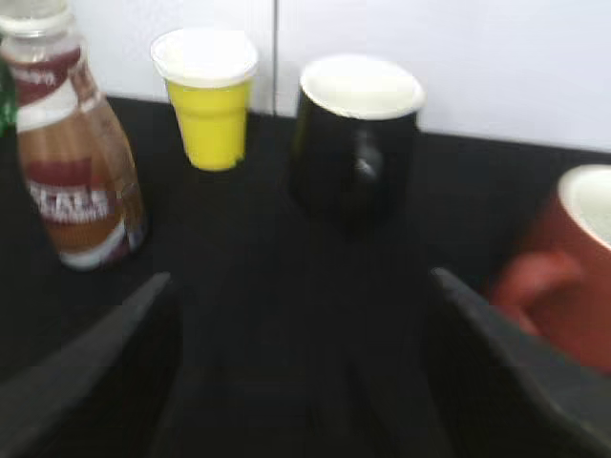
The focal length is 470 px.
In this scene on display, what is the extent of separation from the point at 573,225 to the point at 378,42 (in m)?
0.217

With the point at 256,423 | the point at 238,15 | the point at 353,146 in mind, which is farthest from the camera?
the point at 238,15

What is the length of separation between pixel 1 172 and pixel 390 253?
243mm

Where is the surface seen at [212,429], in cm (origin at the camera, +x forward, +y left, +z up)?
(18.3, 3.7, -8.5)

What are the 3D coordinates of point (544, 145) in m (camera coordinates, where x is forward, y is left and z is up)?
(0.381, -0.191, 0.053)

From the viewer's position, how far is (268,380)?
200mm

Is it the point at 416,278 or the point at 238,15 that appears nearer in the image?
the point at 416,278

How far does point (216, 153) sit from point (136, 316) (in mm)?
226

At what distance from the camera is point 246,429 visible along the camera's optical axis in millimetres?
184

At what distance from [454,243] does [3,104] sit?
0.329 metres

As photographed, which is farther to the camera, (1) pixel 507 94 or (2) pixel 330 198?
(1) pixel 507 94

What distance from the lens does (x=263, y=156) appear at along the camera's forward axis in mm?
324

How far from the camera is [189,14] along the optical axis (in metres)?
0.358

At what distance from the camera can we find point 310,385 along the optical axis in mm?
199

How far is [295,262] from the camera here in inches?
9.82

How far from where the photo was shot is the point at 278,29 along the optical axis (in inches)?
14.15

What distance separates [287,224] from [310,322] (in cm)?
6.8

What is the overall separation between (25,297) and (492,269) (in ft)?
0.791

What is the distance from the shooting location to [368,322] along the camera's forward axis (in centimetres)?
22.4

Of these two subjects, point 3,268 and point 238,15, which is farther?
point 238,15

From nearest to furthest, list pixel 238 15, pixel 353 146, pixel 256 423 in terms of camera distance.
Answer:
pixel 256 423, pixel 353 146, pixel 238 15

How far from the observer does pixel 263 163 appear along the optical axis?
0.317 m

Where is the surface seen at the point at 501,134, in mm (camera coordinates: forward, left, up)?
(405, -167, 67)
